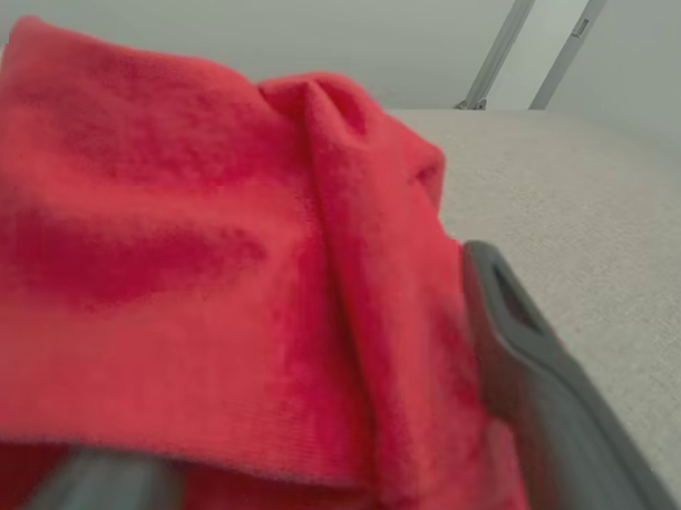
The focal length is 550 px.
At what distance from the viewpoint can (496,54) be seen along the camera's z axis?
3.739 feet

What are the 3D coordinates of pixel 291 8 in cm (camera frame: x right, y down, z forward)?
(-6.9, -34.1, 73.7)

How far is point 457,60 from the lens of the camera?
3.500 ft

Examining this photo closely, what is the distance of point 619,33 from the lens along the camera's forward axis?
3.025 feet

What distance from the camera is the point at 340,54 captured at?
85.4cm

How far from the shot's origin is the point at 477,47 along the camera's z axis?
107.9 cm

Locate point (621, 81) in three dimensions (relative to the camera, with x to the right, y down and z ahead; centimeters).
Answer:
(48.8, -30.2, 91.2)

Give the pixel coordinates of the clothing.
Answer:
(120, 297)

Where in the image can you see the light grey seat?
(655, 297)

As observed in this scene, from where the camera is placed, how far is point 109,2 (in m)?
0.580

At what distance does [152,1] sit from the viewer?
61.0 cm

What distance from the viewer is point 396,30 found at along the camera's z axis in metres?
0.900
